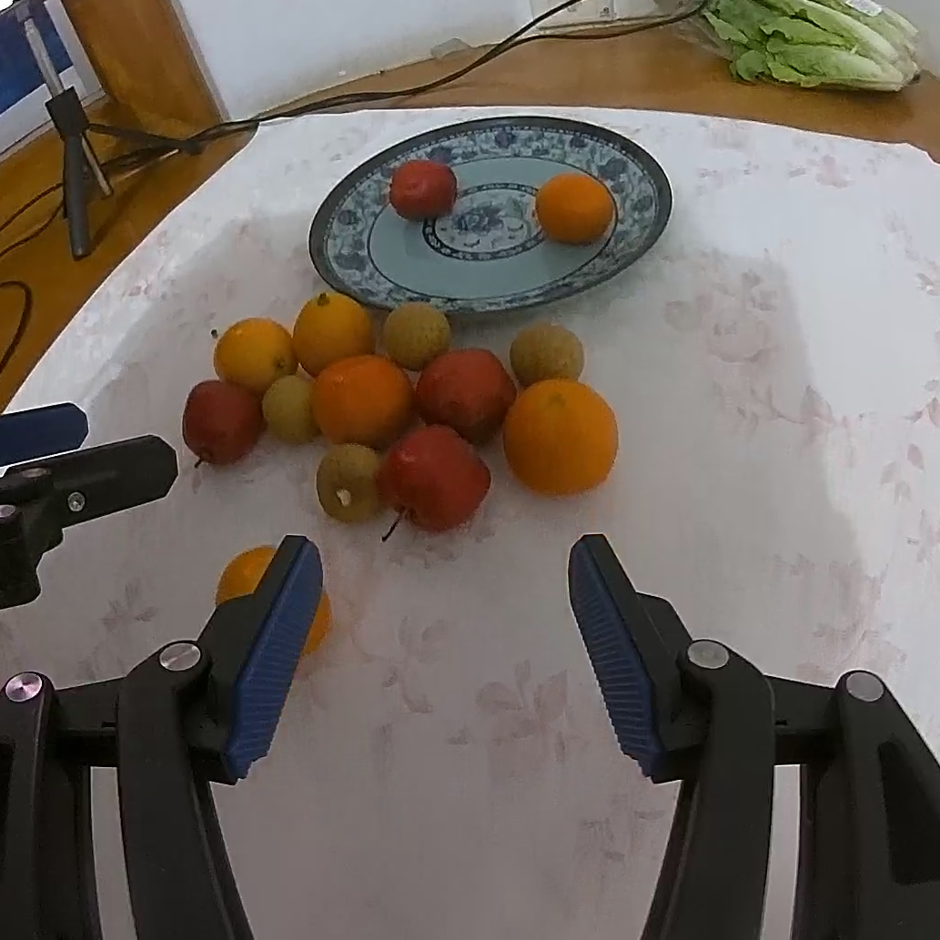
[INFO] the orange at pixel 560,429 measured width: 3.3 cm
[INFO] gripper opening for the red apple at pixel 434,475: 3.0 cm
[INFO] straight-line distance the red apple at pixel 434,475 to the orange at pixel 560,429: 3.8 cm
